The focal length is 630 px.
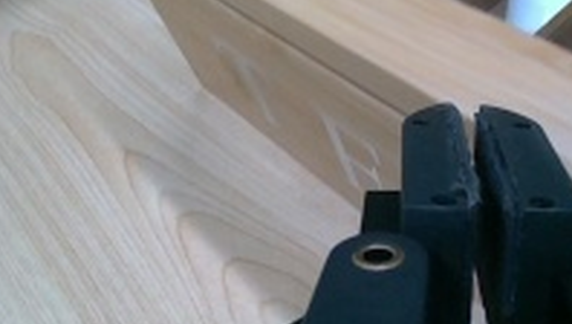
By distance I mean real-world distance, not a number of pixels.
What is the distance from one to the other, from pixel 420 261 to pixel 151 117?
221 mm

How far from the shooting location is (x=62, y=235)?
25.1cm

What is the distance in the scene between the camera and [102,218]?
0.819 ft

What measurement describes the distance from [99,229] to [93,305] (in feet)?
0.102

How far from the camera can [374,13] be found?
0.420 ft

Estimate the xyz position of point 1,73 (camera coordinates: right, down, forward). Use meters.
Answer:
(-0.133, -0.043, 0.332)

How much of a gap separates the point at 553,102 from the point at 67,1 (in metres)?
0.311

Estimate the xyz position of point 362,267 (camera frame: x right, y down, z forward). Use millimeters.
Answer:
(9, 12, 69)

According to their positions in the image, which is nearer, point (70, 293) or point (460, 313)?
point (460, 313)

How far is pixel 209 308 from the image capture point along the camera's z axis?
0.686ft

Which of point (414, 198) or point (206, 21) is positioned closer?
point (414, 198)

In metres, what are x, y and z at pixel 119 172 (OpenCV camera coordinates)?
(-0.062, 0.004, 0.262)

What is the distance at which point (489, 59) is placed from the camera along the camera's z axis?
10.6 cm

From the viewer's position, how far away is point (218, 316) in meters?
0.206

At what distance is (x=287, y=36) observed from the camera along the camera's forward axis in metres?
0.153

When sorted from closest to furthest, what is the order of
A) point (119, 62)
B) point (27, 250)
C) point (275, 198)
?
point (275, 198) → point (27, 250) → point (119, 62)

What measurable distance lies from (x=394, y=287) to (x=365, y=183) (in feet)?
0.396

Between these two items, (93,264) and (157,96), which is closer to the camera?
(93,264)

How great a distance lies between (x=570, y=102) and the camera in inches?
4.00

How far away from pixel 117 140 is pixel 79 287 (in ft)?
0.218

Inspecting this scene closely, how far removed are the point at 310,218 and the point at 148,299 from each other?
2.29 inches

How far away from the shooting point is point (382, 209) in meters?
0.090

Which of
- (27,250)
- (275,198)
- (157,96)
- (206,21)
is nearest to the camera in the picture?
(206,21)
